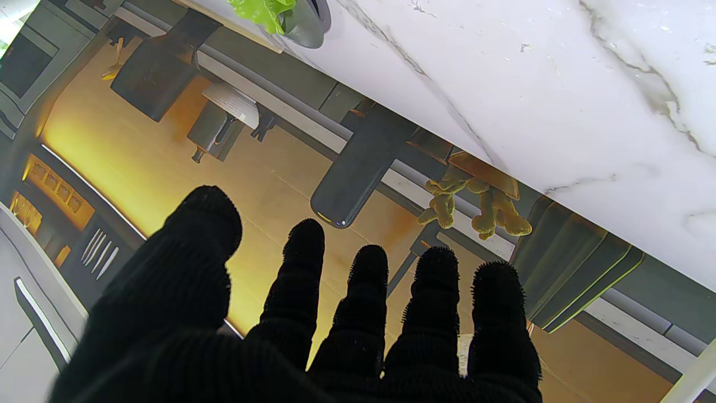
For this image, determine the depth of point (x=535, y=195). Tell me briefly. Roughly 430 millimetres.
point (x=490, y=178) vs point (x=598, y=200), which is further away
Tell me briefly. Point (x=490, y=178), by depth.
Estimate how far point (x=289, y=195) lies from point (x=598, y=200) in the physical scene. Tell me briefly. Estimated: 442 millimetres.
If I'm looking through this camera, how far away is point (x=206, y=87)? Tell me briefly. Close to 636 millimetres.
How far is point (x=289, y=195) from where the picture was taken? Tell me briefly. Roughly 558 millimetres.
